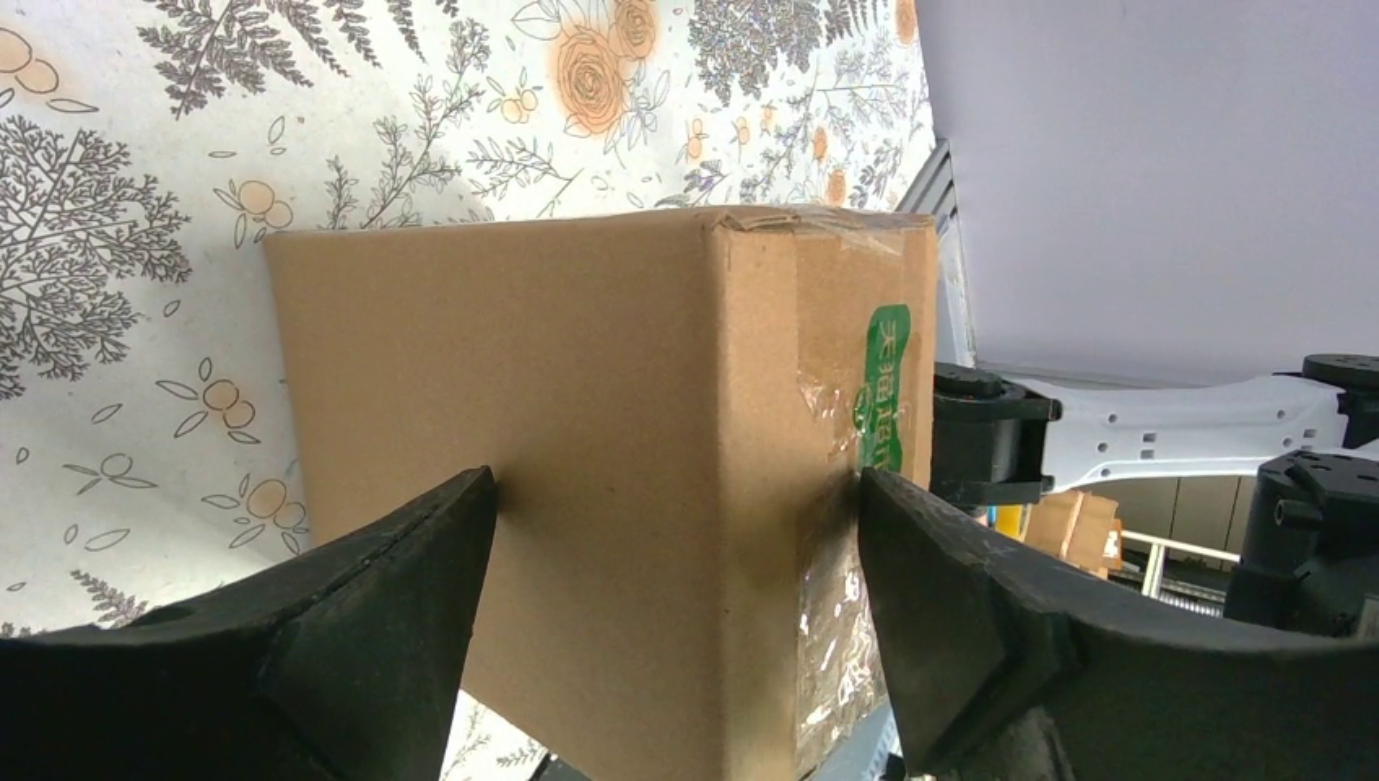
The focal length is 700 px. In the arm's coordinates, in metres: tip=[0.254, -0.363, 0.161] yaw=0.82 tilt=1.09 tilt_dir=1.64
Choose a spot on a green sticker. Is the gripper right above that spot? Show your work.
Green sticker: pixel (888, 332)
Spot straight below the gripper: (682, 485)
Error right in the picture ≈ 0.034 m
Error up in the picture ≈ 0.032 m
Picture right, in the arm's axes = (cos(yaw), sin(yaw)) = (cos(0.82), sin(0.82)) = (0.682, 0.731)
Picture up, in the arm's axes = (-sin(yaw), cos(yaw)) = (-0.731, 0.682)
Move = error right × picture right + error up × picture up = 0.034 × (0.682, 0.731) + 0.032 × (-0.731, 0.682) = (0.000, 0.047) m
Target = tip + move = (0.254, -0.363) + (0.000, 0.047) = (0.254, -0.316) m
Length of the move = √(0.000² + 0.047²) = 0.047 m
Lined up (within 0.02 m)? 0.047 ≥ 0.02, so no
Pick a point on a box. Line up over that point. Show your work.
Box: pixel (662, 358)
Spot straight below the gripper: (682, 485)
Error right in the picture ≈ -0.024 m
Error up in the picture ≈ 0.031 m
Picture right, in the arm's axes = (cos(yaw), sin(yaw)) = (cos(0.82), sin(0.82)) = (0.682, 0.731)
Picture up, in the arm's axes = (-sin(yaw), cos(yaw)) = (-0.731, 0.682)
Move = error right × picture right + error up × picture up = -0.024 × (0.682, 0.731) + 0.031 × (-0.731, 0.682) = (-0.039, 0.004) m
Target = tip + move = (0.254, -0.363) + (-0.039, 0.004) = (0.215, -0.359) m
Length of the move = √((-0.039)² + 0.004²) = 0.039 m
Lined up to begin with (within 0.02 m)? 0.039 ≥ 0.02, so no
